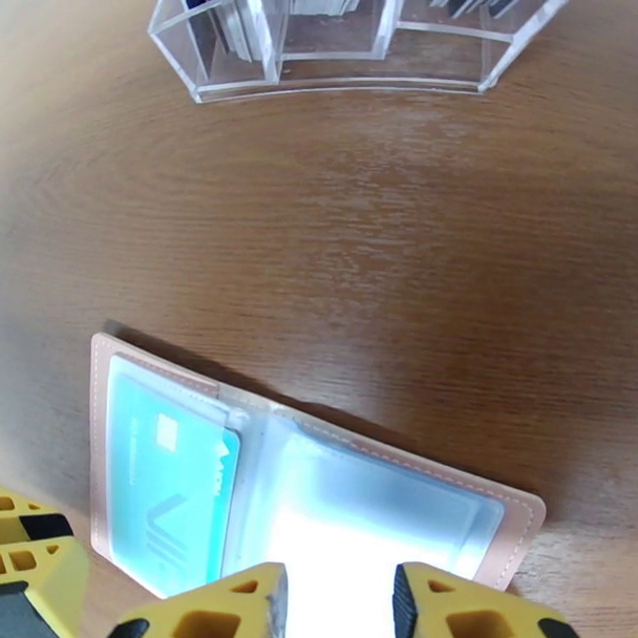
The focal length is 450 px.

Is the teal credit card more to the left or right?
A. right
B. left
B.
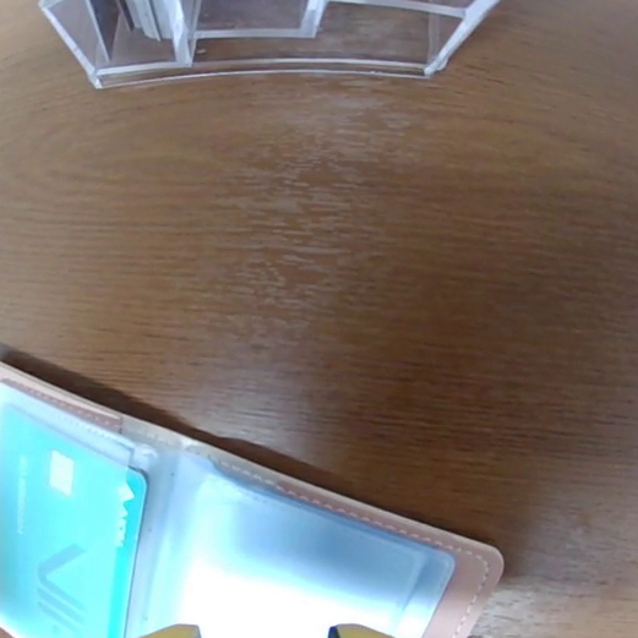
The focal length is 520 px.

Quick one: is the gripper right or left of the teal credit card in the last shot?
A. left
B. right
B.
